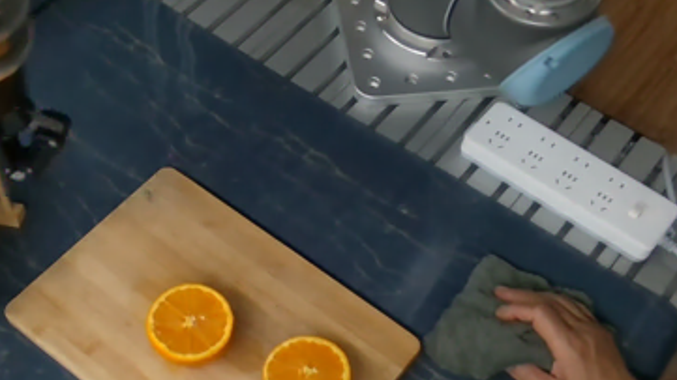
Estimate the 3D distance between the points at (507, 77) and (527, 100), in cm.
3.2
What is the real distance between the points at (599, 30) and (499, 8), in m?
0.10
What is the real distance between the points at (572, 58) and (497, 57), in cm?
7.2
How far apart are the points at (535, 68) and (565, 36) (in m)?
0.04
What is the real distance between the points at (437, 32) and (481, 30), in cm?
10.2
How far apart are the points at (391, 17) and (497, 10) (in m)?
0.20
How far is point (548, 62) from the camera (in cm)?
84.3
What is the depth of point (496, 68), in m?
0.89
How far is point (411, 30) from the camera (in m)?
0.99
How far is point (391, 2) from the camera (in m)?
1.01
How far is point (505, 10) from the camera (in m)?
0.83
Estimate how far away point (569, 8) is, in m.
0.81
